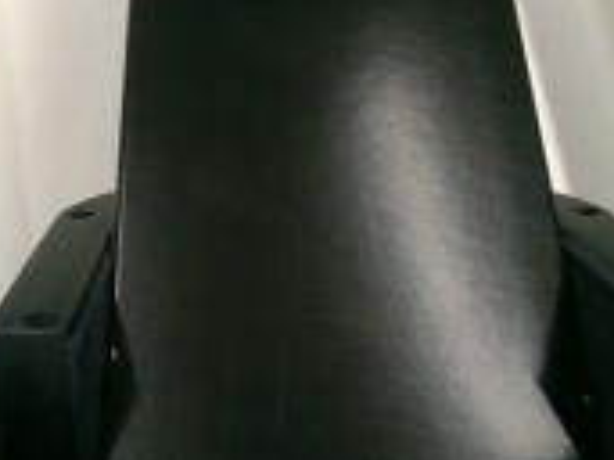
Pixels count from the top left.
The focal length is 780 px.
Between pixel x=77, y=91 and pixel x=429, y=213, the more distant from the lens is pixel x=77, y=91.
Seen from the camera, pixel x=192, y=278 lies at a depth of 8.6 cm.
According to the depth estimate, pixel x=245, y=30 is 9.5 cm from the camera.
